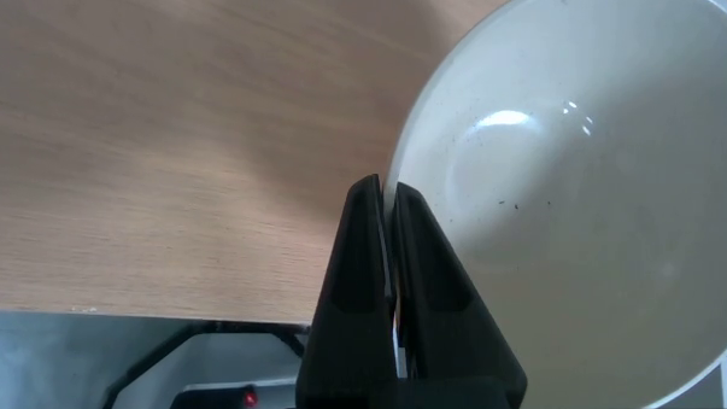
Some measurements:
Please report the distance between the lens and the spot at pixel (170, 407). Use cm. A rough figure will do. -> 61 centimeters
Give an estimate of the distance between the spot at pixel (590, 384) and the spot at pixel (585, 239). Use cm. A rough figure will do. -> 6 centimeters
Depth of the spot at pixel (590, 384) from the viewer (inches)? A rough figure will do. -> 7 inches
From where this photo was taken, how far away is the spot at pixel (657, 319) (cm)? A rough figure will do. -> 18 centimeters
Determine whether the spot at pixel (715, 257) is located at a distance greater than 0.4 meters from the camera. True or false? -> false
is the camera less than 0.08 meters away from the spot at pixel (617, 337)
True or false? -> false
